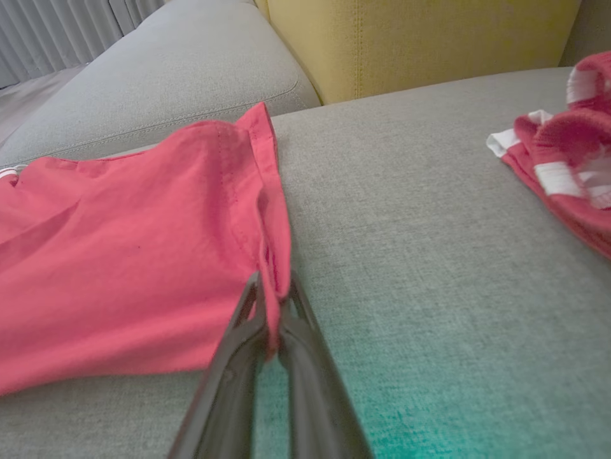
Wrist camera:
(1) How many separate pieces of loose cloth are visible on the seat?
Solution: Two pieces
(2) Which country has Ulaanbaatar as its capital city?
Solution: Ulaanbaatar is the capital city of Mongolia.
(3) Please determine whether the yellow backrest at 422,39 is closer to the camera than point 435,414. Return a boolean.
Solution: False
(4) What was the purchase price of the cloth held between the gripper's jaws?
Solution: The photo does not show the price of the cloth, so I cannot tell.
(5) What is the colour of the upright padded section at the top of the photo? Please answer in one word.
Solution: Yellow
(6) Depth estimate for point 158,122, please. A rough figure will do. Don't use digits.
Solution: Forty-five centimetres.
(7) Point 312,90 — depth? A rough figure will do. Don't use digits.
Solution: Fifty-three centimetres.
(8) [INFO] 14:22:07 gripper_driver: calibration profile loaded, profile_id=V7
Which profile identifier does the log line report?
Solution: V7
